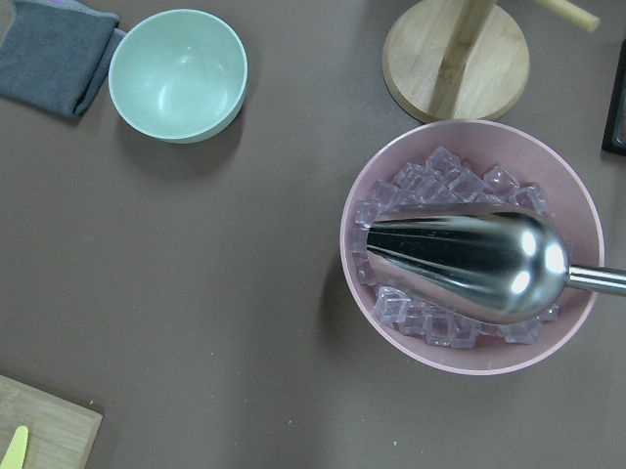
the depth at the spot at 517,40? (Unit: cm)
About 46.4 cm from the camera.
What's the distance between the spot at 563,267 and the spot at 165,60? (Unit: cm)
It comes to 41.6 cm.
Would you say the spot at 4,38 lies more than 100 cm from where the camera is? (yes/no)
No
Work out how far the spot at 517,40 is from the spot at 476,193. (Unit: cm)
About 19.2 cm apart.
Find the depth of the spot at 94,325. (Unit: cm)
The spot at 94,325 sits about 44.4 cm away.
